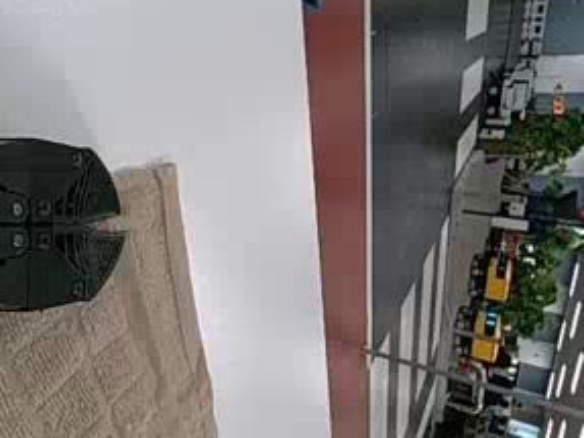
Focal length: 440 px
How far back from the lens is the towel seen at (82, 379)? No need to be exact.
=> 0.2 m
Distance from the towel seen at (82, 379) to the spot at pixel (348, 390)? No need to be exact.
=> 3.4 m
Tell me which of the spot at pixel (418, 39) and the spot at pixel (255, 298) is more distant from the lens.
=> the spot at pixel (418, 39)
